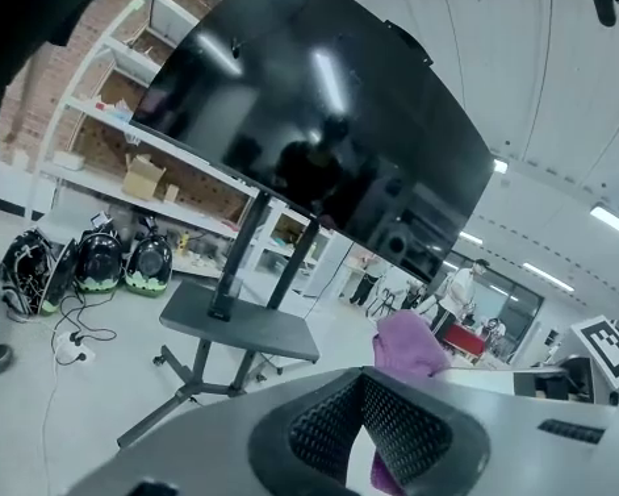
(1) Camera distance of the black screen at x=327, y=112, in cm? Leave out the unit.
Solution: 52.9
(2) Tell me the distance from the camera to the stand at x=239, y=322. Answer in cm. Leave out the unit.
Solution: 58.1
(3) Not the pixel distance, the real one: how far is the black screen at x=327, y=112 from the stand at x=239, y=322, in cm? Leave out the unit.
Solution: 66.9
